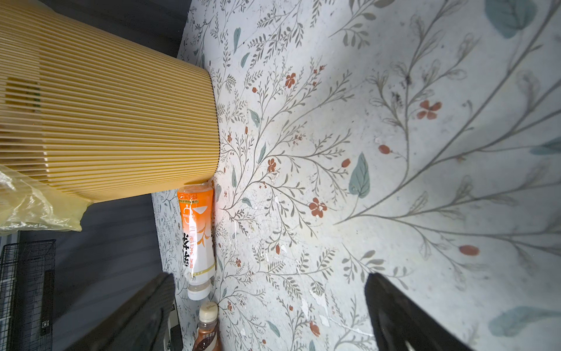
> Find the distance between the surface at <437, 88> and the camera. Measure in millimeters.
I'd say 119 millimeters.
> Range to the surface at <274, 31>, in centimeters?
Depth: 22.3 centimeters.
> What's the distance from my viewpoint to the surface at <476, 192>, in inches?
Maybe 4.3 inches.
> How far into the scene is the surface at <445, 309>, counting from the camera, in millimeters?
It's about 121 millimeters away.
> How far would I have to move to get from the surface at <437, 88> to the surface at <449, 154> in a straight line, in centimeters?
Around 3.8 centimeters.
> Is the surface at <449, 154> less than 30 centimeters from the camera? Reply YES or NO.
YES
